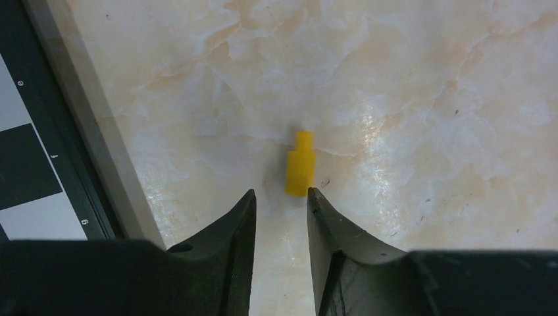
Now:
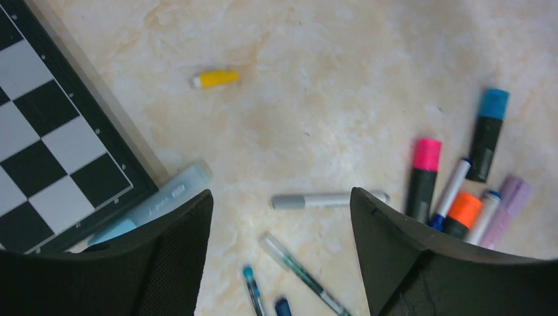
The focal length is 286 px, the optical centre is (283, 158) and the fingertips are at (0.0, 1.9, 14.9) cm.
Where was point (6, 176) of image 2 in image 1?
out of view
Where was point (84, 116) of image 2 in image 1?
[68, 195]
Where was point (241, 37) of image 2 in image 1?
[353, 111]
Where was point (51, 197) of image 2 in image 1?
out of view
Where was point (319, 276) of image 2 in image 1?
out of view
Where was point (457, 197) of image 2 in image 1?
out of view
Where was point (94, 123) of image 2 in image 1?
[82, 208]
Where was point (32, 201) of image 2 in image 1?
out of view
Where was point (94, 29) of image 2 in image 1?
[121, 40]
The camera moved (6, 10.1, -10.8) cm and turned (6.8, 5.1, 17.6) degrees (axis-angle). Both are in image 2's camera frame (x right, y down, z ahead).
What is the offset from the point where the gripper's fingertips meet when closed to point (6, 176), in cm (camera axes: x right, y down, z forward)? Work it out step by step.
Match in image 1: out of view, so can't triangulate
Depth ≈ 22.5 cm
Right of the camera ≈ -22.2 cm
Down from the camera ≈ 1.4 cm
Offset = (right, down, depth) − fingertips = (-22.2, 1.4, 22.5) − (0.0, 1.9, 14.9) = (-22.2, -0.5, 7.6) cm
Would the fingertips close on that exact spot? no
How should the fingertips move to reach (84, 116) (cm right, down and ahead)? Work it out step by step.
Match in image 1: (68, 195)
Lens distortion: small
Without the rotation = (68, 195) rotated by (-6.8, -5.1, -17.6) degrees = (46, 309)
Parallax in y = 309 − 116 = 193 px
Pixels from centre = 309 − 158 = 151 px
Depth = (focal length × move down − pixels from centre × move ahead) / parallax = (286 × 10.1 − 151 × (-10.8)) / 193 = (2888.6 − (-1630.8)) / 193 = 4519.4 / 193 = 23.4 cm
Right of the camera ≈ -16.5 cm
Down from the camera ≈ -3.4 cm
Offset = (right, down, depth) − fingertips = (-16.5, -3.4, 23.4) − (0.0, 1.9, 14.9) = (-16.5, -5.3, 8.5) cm
Would the fingertips close on that exact spot? no
